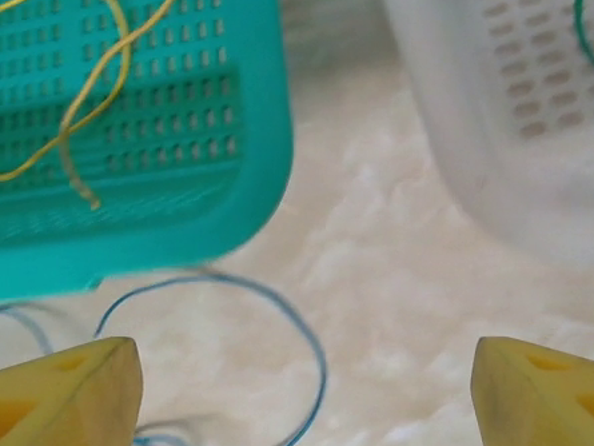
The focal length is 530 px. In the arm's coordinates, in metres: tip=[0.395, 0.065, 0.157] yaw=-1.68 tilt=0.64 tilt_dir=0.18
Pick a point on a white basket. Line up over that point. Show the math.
White basket: at (585, 166)
Going straight down, the gripper lands at: (371, 295)
Error right in the image: about 0.093 m
Error up in the image: about 0.055 m
Image right, in the arm's axes = (cos(yaw), sin(yaw)) = (cos(-1.68), sin(-1.68)) = (-0.109, -0.994)
Image up, in the arm's axes = (-sin(yaw), cos(yaw)) = (0.994, -0.109)
Move = error right * image right + error up * image up = 0.093 * (-0.109, -0.994) + 0.055 * (0.994, -0.109) = (0.045, -0.098) m
Goal = tip + move = (0.395, 0.065) + (0.045, -0.098) = (0.440, -0.033) m
Distance to move = sqrt(0.045^2 + (-0.098)^2) = 0.108 m
Already lined up (within 0.02 m)? 0.108 >= 0.02, so no
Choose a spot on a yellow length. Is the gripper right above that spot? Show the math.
Yellow length: at (127, 38)
Going straight down, the gripper lands at: (371, 295)
Error right in the image: about -0.117 m
Error up in the image: about 0.123 m
Image right, in the arm's axes = (cos(yaw), sin(yaw)) = (cos(-1.68), sin(-1.68)) = (-0.109, -0.994)
Image up, in the arm's axes = (-sin(yaw), cos(yaw)) = (0.994, -0.109)
Move = error right * image right + error up * image up = -0.117 * (-0.109, -0.994) + 0.123 * (0.994, -0.109) = (0.135, 0.103) m
Goal = tip + move = (0.395, 0.065) + (0.135, 0.103) = (0.530, 0.168) m
Distance to move = sqrt(0.135^2 + 0.103^2) = 0.170 m
Lined up (within 0.02 m)? 0.170 >= 0.02, so no
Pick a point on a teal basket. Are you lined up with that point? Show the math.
Teal basket: at (187, 159)
Going straight down, the gripper lands at: (371, 295)
Error right in the image: about -0.087 m
Error up in the image: about 0.063 m
Image right, in the arm's axes = (cos(yaw), sin(yaw)) = (cos(-1.68), sin(-1.68)) = (-0.109, -0.994)
Image up, in the arm's axes = (-sin(yaw), cos(yaw)) = (0.994, -0.109)
Move = error right * image right + error up * image up = -0.087 * (-0.109, -0.994) + 0.063 * (0.994, -0.109) = (0.072, 0.080) m
Goal = tip + move = (0.395, 0.065) + (0.072, 0.080) = (0.467, 0.145) m
Distance to move = sqrt(0.072^2 + 0.080^2) = 0.108 m
Lined up (within 0.02 m)? 0.108 >= 0.02, so no
